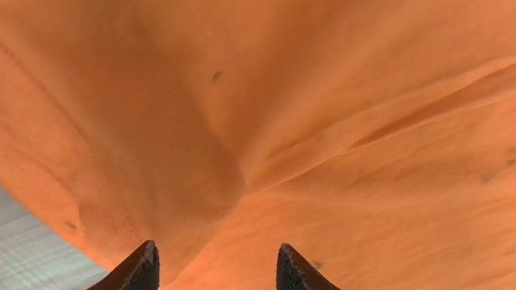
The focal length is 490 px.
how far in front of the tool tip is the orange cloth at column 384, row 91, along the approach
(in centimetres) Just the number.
4.7
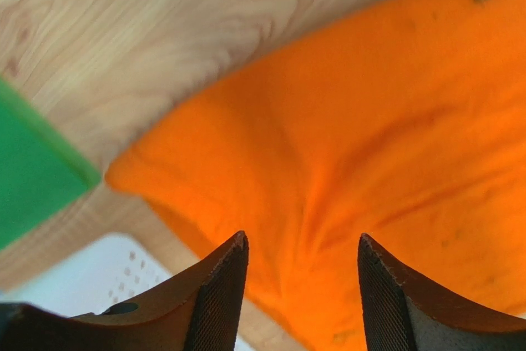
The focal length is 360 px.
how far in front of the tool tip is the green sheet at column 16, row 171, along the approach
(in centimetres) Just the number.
7.9
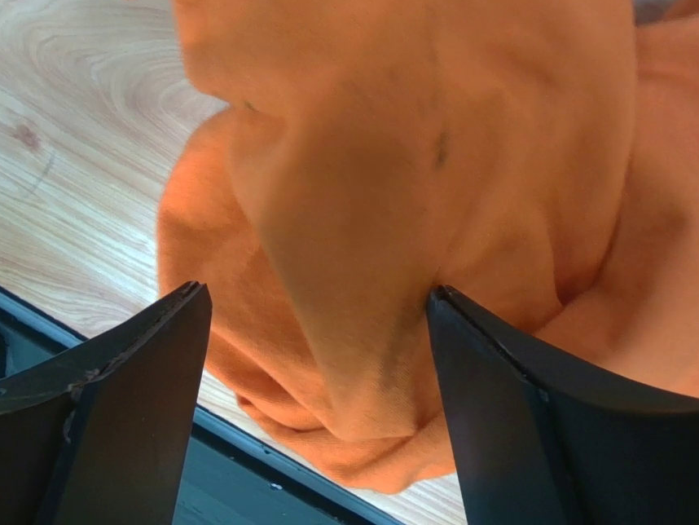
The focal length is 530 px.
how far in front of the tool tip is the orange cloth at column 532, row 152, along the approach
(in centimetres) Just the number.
2.3
